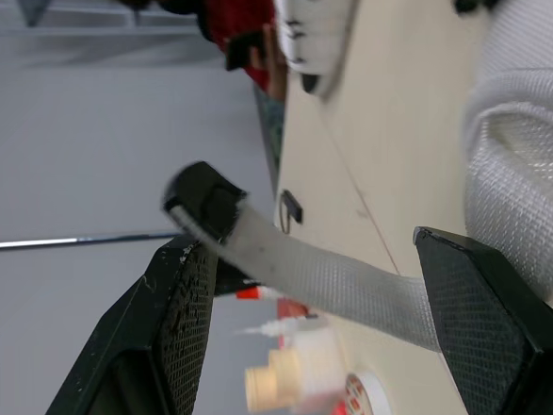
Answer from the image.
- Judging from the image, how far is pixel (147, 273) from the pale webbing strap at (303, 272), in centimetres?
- about 4.0 cm
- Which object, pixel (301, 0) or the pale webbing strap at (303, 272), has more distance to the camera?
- pixel (301, 0)
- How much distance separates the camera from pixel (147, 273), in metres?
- about 0.071 m
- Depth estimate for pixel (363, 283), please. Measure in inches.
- about 3.8 in
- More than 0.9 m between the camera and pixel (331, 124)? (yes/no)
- no
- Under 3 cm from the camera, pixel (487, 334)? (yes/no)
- no
